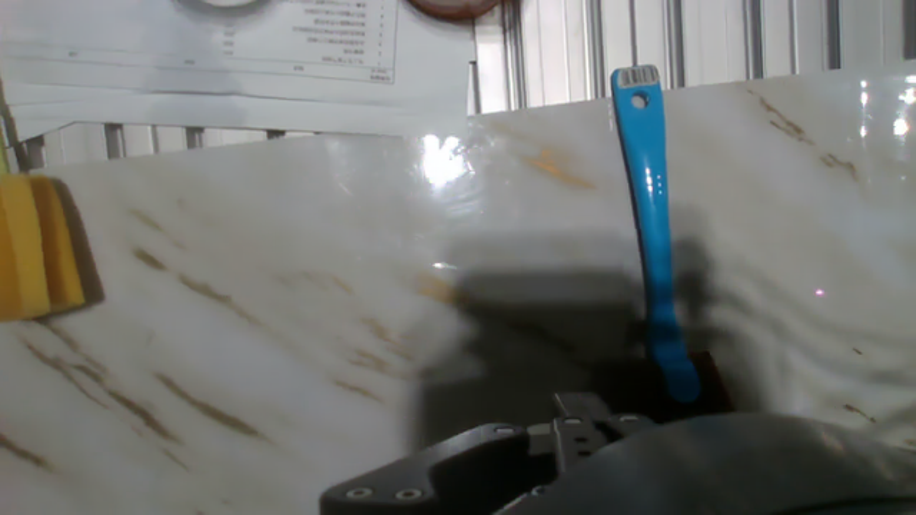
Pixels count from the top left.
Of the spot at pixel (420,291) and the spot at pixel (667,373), the spot at pixel (420,291) is lower.
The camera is 37 centimetres above the work surface.
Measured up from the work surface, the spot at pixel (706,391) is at 2 centimetres.
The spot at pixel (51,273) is 3 centimetres above the work surface.
